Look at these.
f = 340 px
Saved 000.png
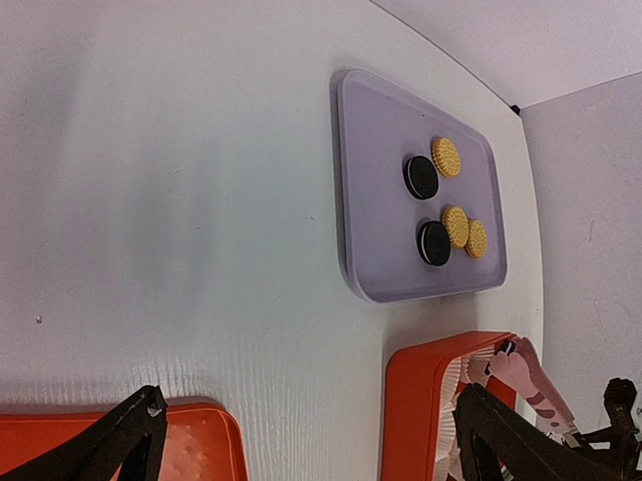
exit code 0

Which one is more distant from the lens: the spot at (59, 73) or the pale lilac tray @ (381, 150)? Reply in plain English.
Comparing the spot at (59, 73) with the pale lilac tray @ (381, 150), the object at greater depth is the pale lilac tray @ (381, 150).
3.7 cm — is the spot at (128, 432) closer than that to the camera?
no
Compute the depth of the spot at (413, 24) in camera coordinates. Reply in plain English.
Relative to the camera, the spot at (413, 24) sits at a depth of 42.5 cm.
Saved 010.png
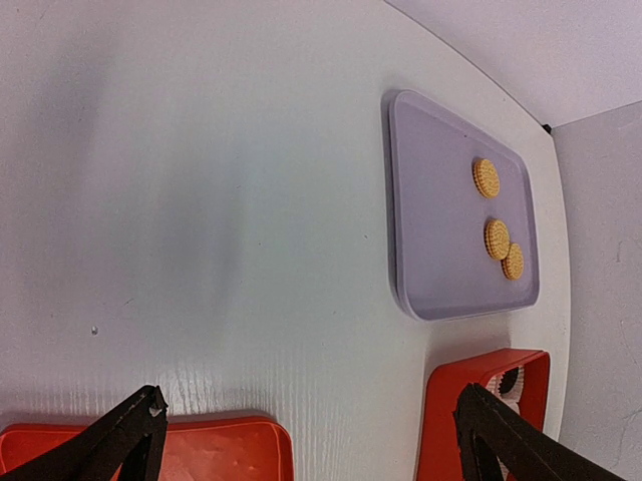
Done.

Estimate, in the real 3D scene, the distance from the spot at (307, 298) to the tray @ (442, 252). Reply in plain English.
As the crow flies, the spot at (307, 298) to the tray @ (442, 252) is 15.3 cm.
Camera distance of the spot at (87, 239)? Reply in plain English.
From the lens, the spot at (87, 239) is about 16.0 cm away.
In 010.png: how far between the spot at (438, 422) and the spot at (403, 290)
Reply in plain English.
The real-world distance between the spot at (438, 422) and the spot at (403, 290) is approximately 13.1 cm.
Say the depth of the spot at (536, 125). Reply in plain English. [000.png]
The range from the camera to the spot at (536, 125) is 62.1 cm.
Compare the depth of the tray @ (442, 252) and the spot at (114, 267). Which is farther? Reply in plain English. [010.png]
For the tray @ (442, 252) versus the spot at (114, 267), the deeper object is the tray @ (442, 252).
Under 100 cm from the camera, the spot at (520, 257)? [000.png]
yes
